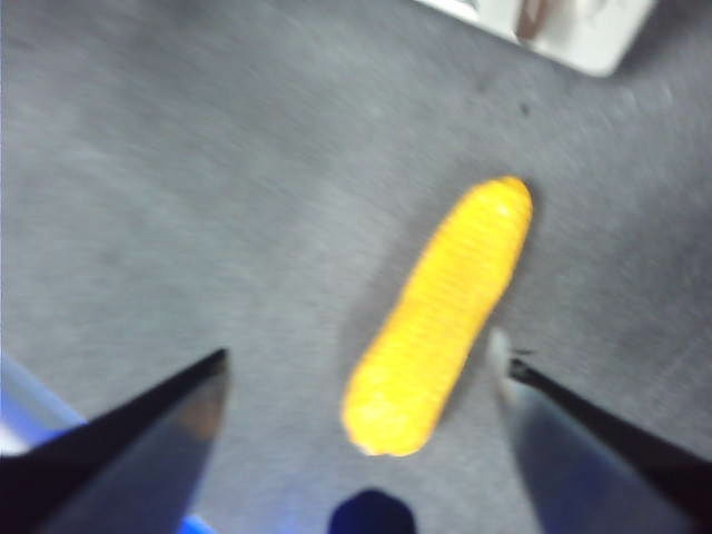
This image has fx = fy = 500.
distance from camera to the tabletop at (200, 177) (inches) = 11
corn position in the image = (441, 305)
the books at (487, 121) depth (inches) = Can't see any books.
